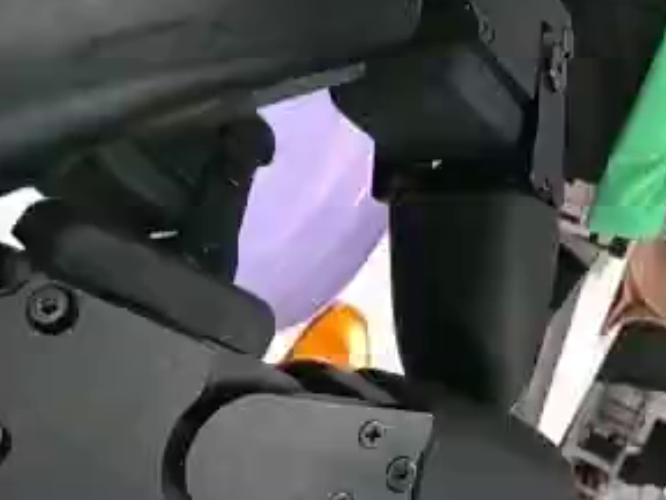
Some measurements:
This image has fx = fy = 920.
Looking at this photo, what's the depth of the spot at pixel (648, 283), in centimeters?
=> The spot at pixel (648, 283) has a depth from the camera of 130.3 cm.
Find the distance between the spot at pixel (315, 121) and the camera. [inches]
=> In this image, the depth of the spot at pixel (315, 121) is roughly 16.8 in.
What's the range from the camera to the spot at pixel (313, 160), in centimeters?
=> From the viewpoint of this photo, the spot at pixel (313, 160) is 43.2 cm away.
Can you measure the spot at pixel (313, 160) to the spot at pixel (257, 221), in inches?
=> The spot at pixel (313, 160) and the spot at pixel (257, 221) are 1.8 in apart.
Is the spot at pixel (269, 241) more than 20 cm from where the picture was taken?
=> Yes
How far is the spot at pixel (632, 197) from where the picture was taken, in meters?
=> Along the camera's viewing axis, the spot at pixel (632, 197) is 0.941 m out.
